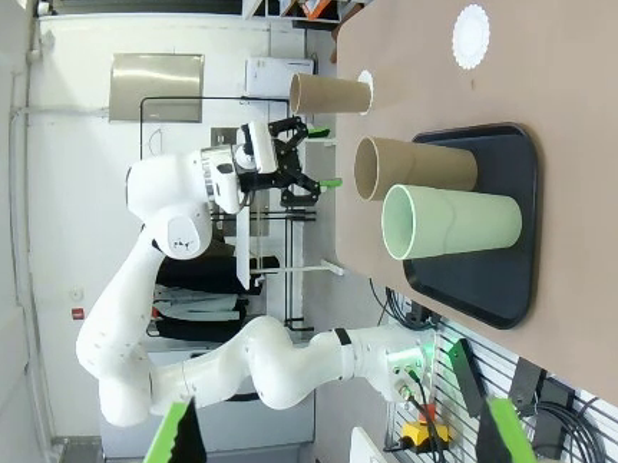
gripper aperture needed for the mint cup near (428, 221), in cm?
7.2cm

what depth is the mint cup near (428, 221) at
[cm]
55.0cm

